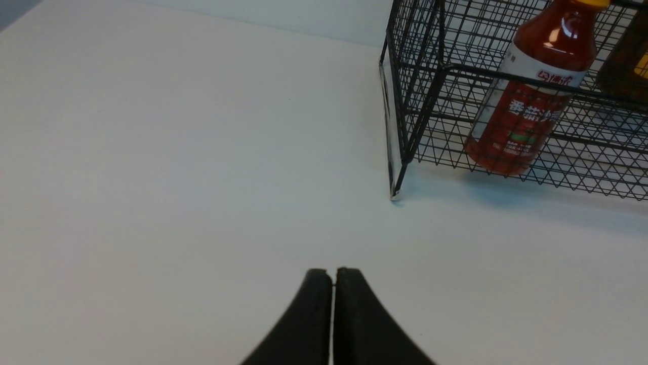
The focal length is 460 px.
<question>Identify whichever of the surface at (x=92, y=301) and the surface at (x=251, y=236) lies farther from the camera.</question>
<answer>surface at (x=251, y=236)</answer>
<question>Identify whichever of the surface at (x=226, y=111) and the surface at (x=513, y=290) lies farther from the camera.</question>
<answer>surface at (x=226, y=111)</answer>
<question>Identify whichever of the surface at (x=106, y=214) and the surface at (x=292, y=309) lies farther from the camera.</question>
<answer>surface at (x=106, y=214)</answer>
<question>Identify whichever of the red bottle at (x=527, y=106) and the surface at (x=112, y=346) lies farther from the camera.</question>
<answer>red bottle at (x=527, y=106)</answer>
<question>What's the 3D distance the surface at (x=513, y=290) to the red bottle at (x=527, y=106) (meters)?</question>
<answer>0.123</answer>
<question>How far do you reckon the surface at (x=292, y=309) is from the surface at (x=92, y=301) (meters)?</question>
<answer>0.201</answer>
